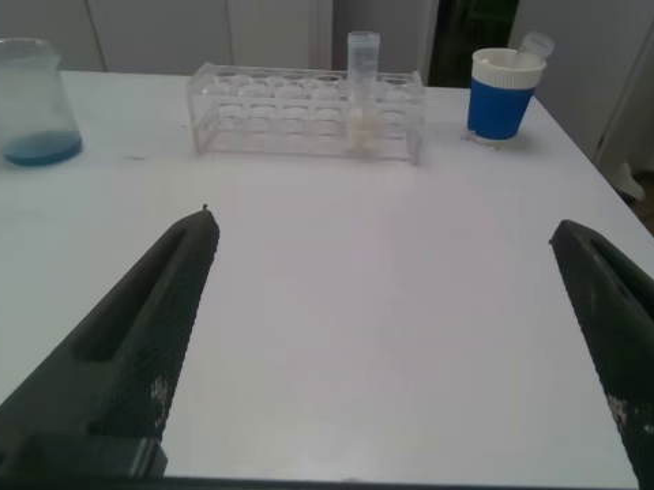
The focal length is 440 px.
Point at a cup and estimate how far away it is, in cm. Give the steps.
Position in the image: (507, 72)
Opposite edges: (502, 140), (510, 49)
Apparent span = sqrt((510 - 502)^2 + (140 - 49)^2) = 91 px
Real span ≈ 10.3 cm
Depth = focal length * real span / apparent span = 440 * 10.3 / 91 = 49.8 cm
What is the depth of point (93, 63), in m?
1.340
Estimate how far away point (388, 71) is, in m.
1.246
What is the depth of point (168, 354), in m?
0.089
